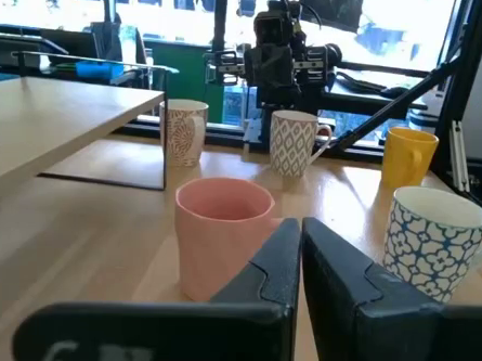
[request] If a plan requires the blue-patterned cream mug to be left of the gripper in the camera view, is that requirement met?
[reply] no
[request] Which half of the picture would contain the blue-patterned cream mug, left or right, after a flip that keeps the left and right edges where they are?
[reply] right
